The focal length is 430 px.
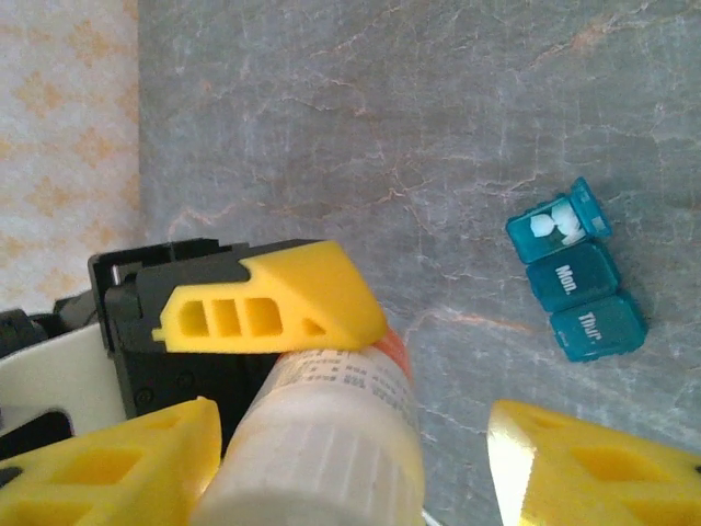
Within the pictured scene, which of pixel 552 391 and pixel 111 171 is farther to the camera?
pixel 111 171

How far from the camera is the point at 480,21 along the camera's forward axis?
254mm

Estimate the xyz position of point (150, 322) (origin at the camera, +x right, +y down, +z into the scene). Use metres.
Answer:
(-0.060, 0.019, 0.125)

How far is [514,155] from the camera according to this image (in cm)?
25.5

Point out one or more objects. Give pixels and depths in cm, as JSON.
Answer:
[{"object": "teal container", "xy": [576, 274], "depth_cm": 22.2}]

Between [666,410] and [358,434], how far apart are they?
0.227 m

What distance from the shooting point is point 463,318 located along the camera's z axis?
0.979 ft

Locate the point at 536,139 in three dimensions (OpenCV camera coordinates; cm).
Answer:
(10.4, -6.9, 24.5)

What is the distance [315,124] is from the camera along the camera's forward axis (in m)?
0.361

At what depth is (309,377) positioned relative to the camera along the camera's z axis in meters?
0.094

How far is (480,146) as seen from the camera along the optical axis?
0.268m

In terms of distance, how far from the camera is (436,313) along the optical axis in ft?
1.028

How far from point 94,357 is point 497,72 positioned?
251mm

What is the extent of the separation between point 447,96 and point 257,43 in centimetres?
21.0

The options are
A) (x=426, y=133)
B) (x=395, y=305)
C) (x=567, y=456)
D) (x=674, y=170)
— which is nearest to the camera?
(x=567, y=456)

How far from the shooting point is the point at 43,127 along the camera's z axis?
1.892 ft

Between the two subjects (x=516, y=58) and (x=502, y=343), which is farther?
(x=502, y=343)

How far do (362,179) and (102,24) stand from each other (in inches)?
19.54
